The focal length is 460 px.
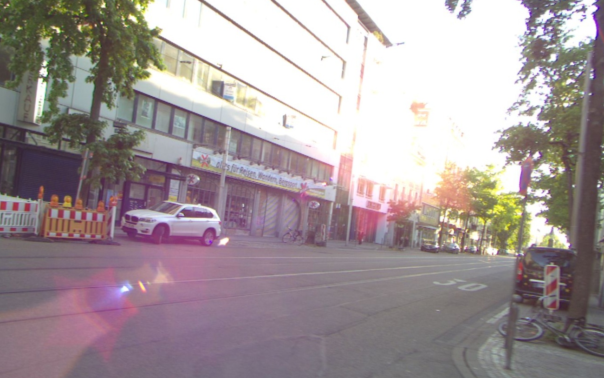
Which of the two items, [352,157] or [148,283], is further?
[352,157]

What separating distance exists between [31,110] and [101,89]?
3835mm

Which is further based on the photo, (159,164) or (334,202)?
(334,202)

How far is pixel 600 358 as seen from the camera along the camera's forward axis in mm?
7550

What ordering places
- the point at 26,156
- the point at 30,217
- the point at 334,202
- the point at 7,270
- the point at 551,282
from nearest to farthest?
the point at 7,270, the point at 551,282, the point at 30,217, the point at 26,156, the point at 334,202

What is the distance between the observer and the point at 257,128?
31541 mm

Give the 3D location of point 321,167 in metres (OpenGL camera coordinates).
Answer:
(1.74, 1.85, -41.70)

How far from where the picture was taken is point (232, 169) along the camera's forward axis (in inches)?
1156

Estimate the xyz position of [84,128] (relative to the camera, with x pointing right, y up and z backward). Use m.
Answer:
(-8.11, 2.17, -16.63)

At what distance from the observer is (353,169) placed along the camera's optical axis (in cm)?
4666

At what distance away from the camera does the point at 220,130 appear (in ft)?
99.7

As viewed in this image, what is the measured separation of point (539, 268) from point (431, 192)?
59.2 meters

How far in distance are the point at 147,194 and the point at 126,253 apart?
1146 centimetres

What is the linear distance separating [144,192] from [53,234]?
33.9ft

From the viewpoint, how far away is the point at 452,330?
8.40m

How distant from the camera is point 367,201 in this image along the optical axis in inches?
1964

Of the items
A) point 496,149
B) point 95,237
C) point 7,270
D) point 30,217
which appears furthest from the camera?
point 496,149

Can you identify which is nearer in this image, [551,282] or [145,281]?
[145,281]

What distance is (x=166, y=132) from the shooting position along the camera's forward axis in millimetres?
25291

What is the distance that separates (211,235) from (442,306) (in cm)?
1203

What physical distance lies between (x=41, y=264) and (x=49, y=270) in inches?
27.2

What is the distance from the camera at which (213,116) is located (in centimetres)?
2752

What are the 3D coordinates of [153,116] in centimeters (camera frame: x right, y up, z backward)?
(-779, 366, -2375)
